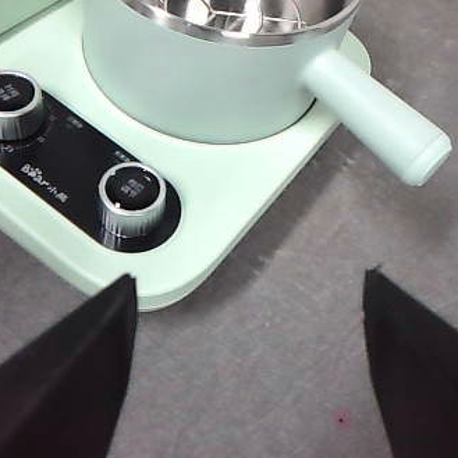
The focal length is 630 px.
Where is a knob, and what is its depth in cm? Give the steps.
Position in the image: (10, 113)
Endpoints: (9, 71), (9, 139)
Size in the image = 139 - 71 = 68 px
Physical size ≈ 3.7 cm
Depth = focal length · physical size / size in the image = 630 · 3.7 / 68 = 34.3 cm
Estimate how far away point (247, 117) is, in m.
0.348
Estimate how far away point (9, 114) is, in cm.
32.0
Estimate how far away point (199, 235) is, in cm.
32.4
